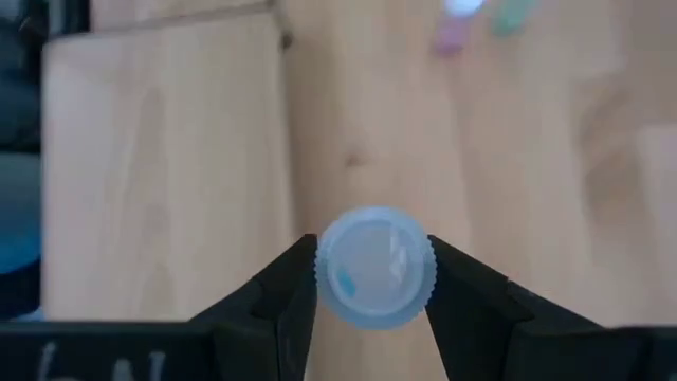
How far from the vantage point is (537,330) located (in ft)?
0.18

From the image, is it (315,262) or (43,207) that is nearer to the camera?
(315,262)

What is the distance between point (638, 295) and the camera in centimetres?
26.1

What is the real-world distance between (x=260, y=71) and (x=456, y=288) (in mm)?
233

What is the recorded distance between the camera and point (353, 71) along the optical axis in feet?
0.99

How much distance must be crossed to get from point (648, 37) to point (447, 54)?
161 millimetres

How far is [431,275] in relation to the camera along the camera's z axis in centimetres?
9.0

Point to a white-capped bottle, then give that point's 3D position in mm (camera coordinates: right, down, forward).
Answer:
[372,264], at (9, 19, 88)

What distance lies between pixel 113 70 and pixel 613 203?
41.3 centimetres

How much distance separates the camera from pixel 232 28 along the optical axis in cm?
26.8

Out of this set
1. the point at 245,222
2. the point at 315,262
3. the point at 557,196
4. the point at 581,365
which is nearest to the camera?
the point at 581,365

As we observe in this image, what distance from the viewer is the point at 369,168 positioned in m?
0.29

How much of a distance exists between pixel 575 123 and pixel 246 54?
0.886ft

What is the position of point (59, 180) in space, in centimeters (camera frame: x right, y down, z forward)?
(-22.1, -0.9, 27.0)

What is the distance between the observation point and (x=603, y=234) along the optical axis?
26.8cm

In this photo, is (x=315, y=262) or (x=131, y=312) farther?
(x=131, y=312)

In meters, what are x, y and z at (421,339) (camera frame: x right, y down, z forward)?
(0.067, 0.118, 0.275)

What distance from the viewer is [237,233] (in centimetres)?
25.2
